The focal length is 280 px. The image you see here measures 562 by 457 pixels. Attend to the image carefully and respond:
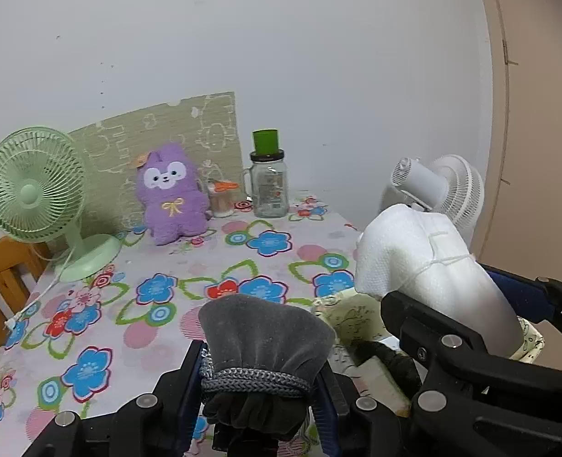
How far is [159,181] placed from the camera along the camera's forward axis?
53.6cm

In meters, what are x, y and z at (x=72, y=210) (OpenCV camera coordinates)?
(-0.363, -0.048, 0.397)

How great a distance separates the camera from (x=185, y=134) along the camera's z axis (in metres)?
0.61

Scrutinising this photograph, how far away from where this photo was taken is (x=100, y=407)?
221 millimetres

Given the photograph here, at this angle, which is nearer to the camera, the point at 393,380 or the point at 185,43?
the point at 393,380

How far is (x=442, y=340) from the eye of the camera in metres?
0.07

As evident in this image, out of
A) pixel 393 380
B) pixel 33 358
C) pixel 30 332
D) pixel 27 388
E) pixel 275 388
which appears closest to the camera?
pixel 275 388

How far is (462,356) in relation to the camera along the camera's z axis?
0.06 meters

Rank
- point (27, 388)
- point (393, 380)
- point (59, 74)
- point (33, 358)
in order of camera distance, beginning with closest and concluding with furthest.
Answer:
point (393, 380) < point (27, 388) < point (33, 358) < point (59, 74)

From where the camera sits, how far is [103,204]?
590mm

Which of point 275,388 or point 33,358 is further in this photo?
point 33,358

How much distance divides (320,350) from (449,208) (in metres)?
0.73

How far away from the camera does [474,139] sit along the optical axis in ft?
3.04

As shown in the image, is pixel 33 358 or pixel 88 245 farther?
pixel 88 245

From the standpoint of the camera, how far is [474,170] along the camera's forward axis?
64.6 cm

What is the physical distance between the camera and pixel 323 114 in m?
0.70

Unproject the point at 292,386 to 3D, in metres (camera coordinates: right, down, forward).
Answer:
(0.004, 0.049, 0.079)

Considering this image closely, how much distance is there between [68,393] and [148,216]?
1.240 feet

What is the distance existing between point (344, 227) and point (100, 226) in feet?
1.90

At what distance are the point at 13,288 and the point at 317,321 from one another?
862 mm

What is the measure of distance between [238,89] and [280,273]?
449mm

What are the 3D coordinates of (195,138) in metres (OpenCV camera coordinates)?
(-0.195, -0.217, 0.618)

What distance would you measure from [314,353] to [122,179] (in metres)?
0.65
